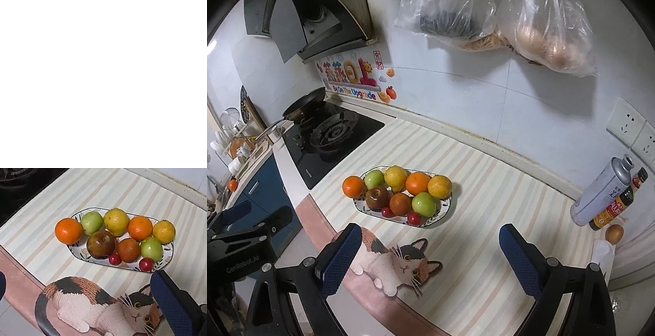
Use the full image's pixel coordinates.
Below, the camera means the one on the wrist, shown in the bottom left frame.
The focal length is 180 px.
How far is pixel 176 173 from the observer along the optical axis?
0.51 metres

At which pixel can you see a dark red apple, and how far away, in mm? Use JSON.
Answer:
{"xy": [101, 244], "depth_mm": 387}

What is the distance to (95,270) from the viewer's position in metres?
0.42

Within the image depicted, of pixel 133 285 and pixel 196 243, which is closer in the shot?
pixel 133 285

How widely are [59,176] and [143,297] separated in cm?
46.4

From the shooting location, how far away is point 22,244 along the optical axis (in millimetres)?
438

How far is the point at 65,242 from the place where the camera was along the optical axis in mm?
395

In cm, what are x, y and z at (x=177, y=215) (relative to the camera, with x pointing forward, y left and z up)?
(51.5, -23.3, 10.4)

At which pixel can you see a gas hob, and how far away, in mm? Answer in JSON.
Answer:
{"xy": [18, 173], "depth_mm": 519}

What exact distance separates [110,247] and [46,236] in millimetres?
179

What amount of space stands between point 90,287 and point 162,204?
1.109 feet

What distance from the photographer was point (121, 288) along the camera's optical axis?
0.41m

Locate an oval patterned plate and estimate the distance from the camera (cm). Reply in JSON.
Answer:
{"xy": [167, 259], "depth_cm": 42.2}

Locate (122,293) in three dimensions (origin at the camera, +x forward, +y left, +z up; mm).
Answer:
(405, -46, -97)

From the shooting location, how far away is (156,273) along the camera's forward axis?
11.4 centimetres

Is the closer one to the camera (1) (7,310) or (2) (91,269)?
(2) (91,269)

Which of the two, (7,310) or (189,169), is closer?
(189,169)

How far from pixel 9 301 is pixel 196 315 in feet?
1.34

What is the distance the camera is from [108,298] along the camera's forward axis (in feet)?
1.30

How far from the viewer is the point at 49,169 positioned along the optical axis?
0.57m
